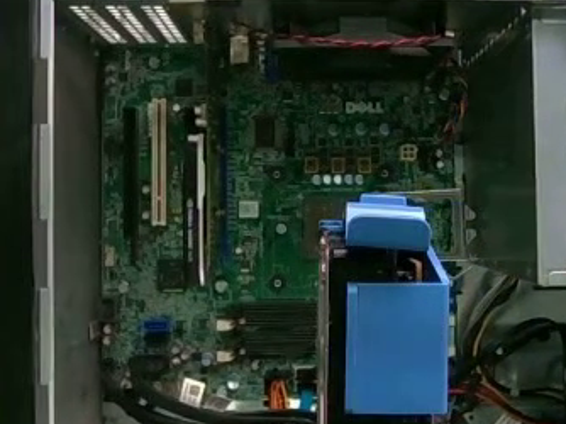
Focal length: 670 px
[INFO] lens-to-pixel <332, 112> distance: 46 cm
[INFO] greater camera distance (pixel <307, 150>, pixel <49, 206>): Pixel <307, 150>
[INFO] measured depth of pixel <387, 173>: 46 cm
[INFO] pixel <314, 301> z-depth: 46 cm
[INFO] pixel <453, 418> camera range: 45 cm
[INFO] straight-line distance pixel <387, 173> to pixel <314, 301>: 10 cm
